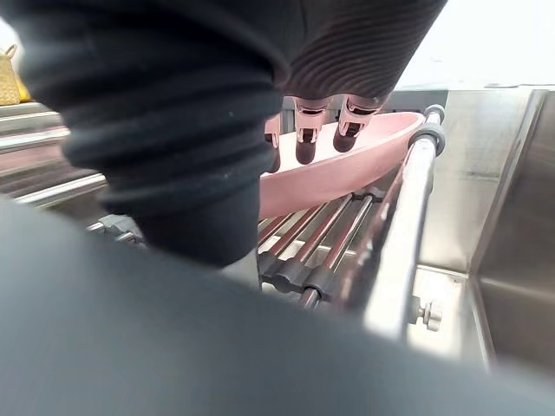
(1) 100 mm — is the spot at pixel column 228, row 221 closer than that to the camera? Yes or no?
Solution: Yes
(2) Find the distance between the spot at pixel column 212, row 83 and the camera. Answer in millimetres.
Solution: 53 mm
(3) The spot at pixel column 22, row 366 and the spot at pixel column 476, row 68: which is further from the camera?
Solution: The spot at pixel column 476, row 68
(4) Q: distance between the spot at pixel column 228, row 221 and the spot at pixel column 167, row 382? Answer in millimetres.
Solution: 34 mm
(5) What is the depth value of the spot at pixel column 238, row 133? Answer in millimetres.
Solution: 59 mm
